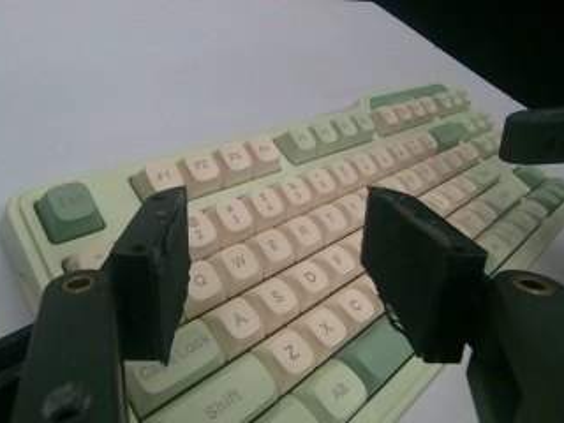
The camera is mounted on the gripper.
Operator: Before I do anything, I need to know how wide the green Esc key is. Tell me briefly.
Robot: I'd say 19 mm.
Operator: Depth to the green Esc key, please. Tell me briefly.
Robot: The camera is 133 mm from the green Esc key.
